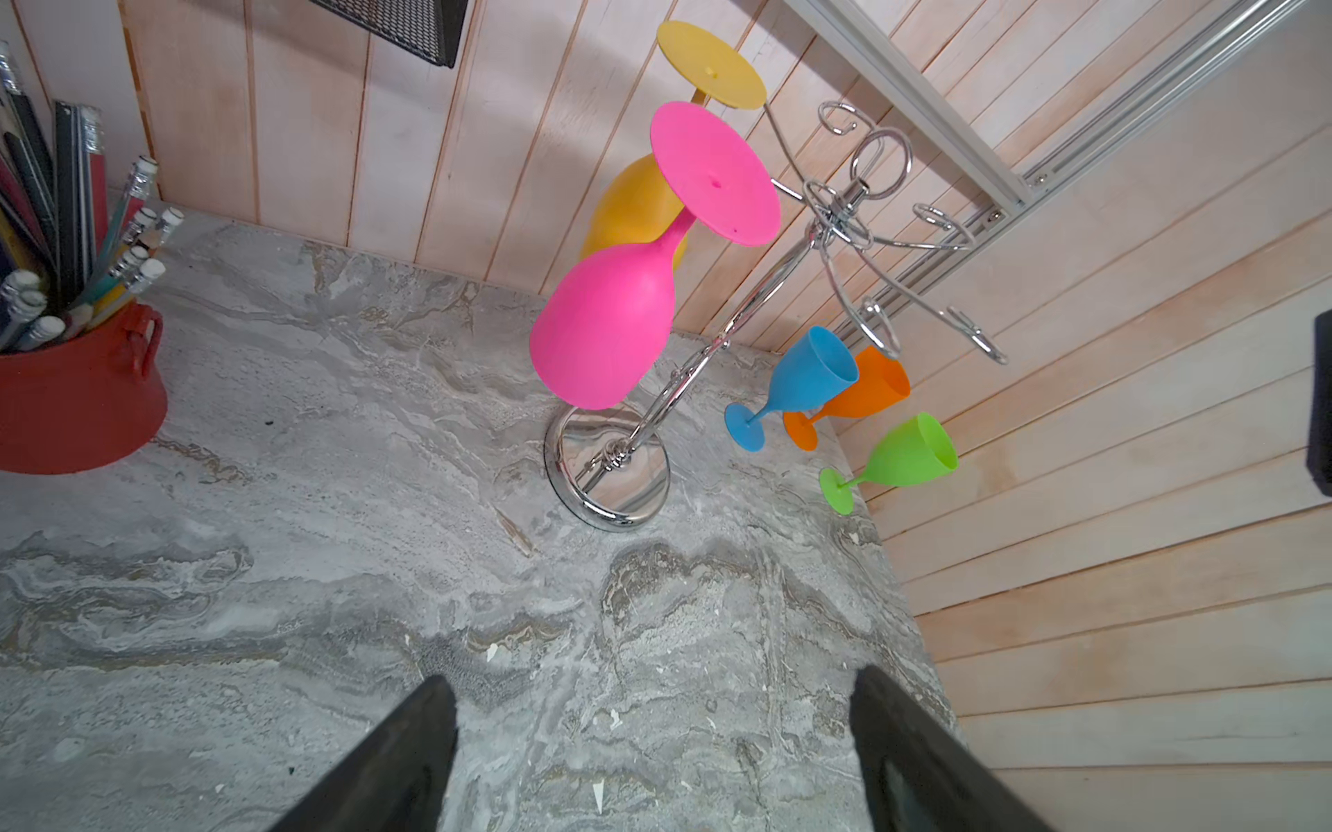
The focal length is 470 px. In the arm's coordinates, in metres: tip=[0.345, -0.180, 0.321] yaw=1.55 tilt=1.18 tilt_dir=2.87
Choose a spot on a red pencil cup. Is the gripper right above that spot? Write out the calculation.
Red pencil cup: pixel (118, 411)
Spot straight below the gripper: (402, 777)
Gap right in the image ≈ -0.211 m
Gap up in the image ≈ 0.164 m
Image right, in the arm's axes = (cos(yaw), sin(yaw)) = (cos(1.55), sin(1.55)) = (0.021, 1.000)
Image up, in the arm's axes = (-sin(yaw), cos(yaw)) = (-1.000, 0.021)
Move = gap right × image right + gap up × image up = -0.211 × (0.021, 1.000) + 0.164 × (-1.000, 0.021) = (-0.168, -0.208) m
Goal = tip + move = (0.345, -0.180) + (-0.168, -0.208) = (0.177, -0.388) m
Distance to move = √((-0.168)² + (-0.208)²) = 0.267 m
Lined up (within 0.02 m)? 0.267 ≥ 0.02, so no
